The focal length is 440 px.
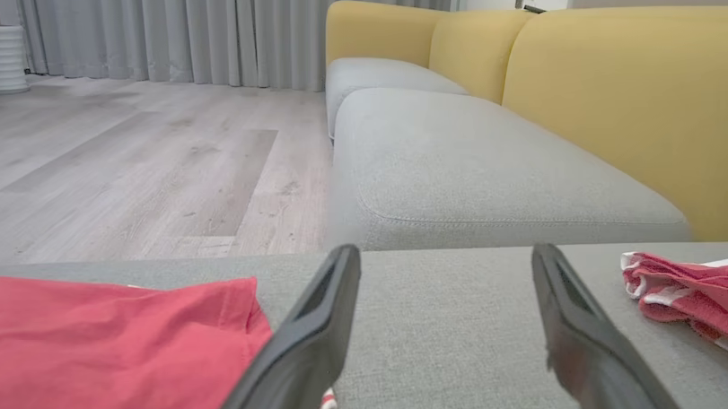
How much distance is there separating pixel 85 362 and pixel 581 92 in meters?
1.15

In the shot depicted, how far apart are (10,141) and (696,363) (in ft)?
7.62

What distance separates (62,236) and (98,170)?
49.4 cm

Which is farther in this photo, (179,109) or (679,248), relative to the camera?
(179,109)

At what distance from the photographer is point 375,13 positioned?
263.2 cm

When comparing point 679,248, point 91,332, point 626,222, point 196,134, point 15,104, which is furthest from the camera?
point 15,104

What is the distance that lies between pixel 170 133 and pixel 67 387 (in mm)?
2138

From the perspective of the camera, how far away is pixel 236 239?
3.987 ft

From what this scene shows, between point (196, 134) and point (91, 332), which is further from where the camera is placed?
point (196, 134)

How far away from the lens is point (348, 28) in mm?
2675

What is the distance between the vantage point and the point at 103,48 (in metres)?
3.34

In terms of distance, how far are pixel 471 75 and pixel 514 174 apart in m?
1.31

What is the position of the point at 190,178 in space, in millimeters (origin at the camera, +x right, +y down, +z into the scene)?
(-580, -88, 1620)

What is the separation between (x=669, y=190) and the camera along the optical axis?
741 mm

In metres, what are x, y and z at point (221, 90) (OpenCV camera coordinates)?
(-0.965, -0.788, 3.271)

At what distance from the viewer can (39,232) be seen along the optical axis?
121.4cm

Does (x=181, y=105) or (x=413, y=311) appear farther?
(x=181, y=105)

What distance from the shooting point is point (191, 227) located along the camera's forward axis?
4.192 feet

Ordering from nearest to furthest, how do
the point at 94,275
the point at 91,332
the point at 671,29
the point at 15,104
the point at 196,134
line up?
1. the point at 91,332
2. the point at 94,275
3. the point at 671,29
4. the point at 196,134
5. the point at 15,104

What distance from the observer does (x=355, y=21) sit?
8.720ft

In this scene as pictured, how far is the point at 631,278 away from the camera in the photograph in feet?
1.00

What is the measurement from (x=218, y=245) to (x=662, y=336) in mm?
1077

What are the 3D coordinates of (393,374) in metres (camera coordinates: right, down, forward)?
(0.017, 0.096, 0.245)
